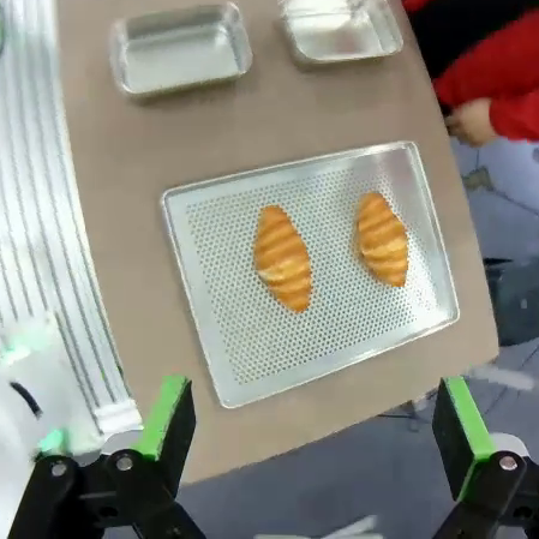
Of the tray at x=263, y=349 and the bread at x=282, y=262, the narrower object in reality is the bread.
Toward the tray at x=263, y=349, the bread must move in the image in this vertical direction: down.
